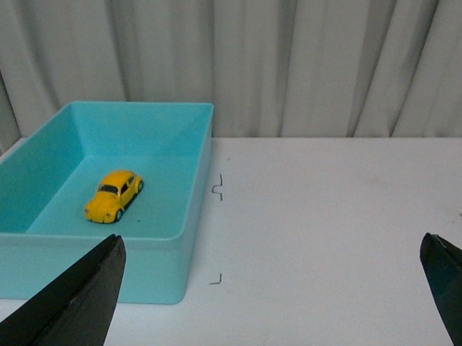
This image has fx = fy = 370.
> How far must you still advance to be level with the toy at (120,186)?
Around 32.6cm to go.
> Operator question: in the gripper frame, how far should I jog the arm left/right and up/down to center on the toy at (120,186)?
The gripper should go 15.8cm to the left and 20.4cm down.
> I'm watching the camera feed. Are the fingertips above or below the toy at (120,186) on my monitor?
The fingertips appear below the toy at (120,186) in the image.
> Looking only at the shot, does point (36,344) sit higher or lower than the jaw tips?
Point (36,344) is lower in the shot.
